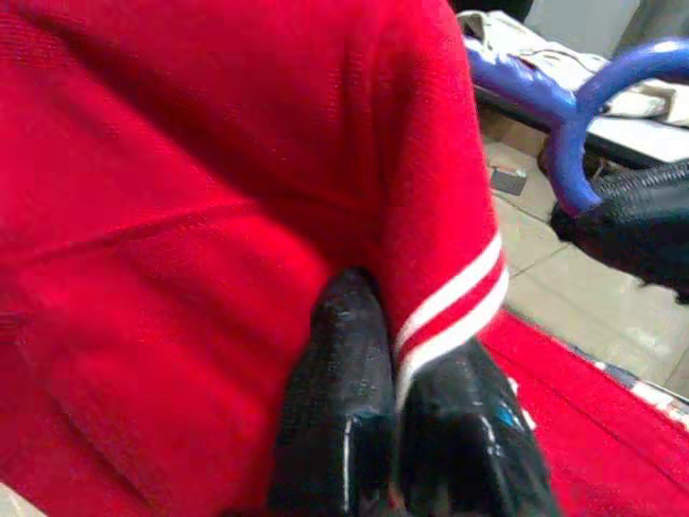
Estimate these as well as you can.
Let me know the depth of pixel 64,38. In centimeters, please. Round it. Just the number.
9
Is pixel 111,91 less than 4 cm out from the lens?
no
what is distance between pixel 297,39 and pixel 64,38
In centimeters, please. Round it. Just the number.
5
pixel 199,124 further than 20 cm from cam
no
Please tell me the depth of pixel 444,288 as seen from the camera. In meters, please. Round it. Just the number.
0.06
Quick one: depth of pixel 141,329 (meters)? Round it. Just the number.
0.11
